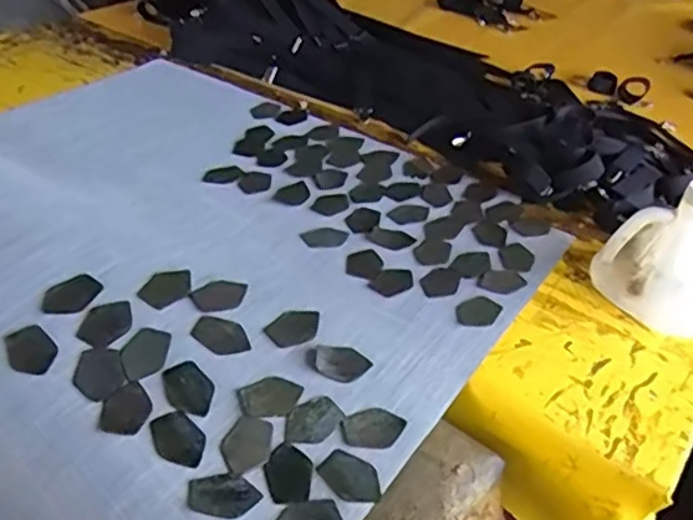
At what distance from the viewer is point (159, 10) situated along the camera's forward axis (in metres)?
1.423

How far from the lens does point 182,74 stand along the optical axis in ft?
3.882

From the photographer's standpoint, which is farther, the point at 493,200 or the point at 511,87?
the point at 511,87

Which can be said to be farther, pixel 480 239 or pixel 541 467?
pixel 480 239

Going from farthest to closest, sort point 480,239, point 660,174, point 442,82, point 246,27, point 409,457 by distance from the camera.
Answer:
point 246,27
point 442,82
point 660,174
point 480,239
point 409,457

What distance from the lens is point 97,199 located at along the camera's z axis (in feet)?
2.670

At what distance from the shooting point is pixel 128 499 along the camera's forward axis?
54.9 centimetres

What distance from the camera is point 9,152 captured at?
35.03 inches

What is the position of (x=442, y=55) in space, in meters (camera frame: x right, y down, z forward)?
(0.176, -0.375, 1.297)

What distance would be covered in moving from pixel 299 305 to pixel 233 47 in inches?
26.32

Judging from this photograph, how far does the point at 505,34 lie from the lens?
1.490 metres

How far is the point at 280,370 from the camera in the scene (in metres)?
0.645

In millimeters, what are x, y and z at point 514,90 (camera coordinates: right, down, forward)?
(292, -296, 1231)

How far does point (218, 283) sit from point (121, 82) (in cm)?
57.6

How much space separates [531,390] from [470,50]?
0.897 metres

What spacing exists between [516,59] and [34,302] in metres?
1.056

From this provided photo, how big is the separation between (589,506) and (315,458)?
0.256 metres

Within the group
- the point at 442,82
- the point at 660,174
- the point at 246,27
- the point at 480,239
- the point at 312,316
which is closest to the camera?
the point at 312,316

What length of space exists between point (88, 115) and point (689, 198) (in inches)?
31.56

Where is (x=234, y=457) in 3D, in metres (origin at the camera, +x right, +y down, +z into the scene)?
(-0.092, 0.163, 0.584)

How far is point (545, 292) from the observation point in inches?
31.03

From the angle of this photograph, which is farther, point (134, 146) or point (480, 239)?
point (134, 146)

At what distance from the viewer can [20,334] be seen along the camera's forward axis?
2.066ft
